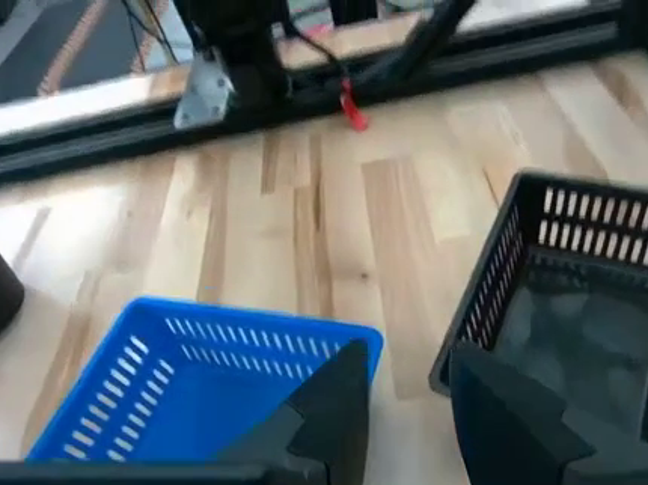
Which way in the image, up or down, should the robot move the black basket @ (583, 232) to put it at the blue basket @ (196, 368)?
down

Does a move to the right take the gripper toward the black basket @ (583, 232)? Write 1 for yes and 0 for no.
1

In image coordinates, is the black basket @ (583, 232) located right or left of the blue basket @ (196, 368)?
right

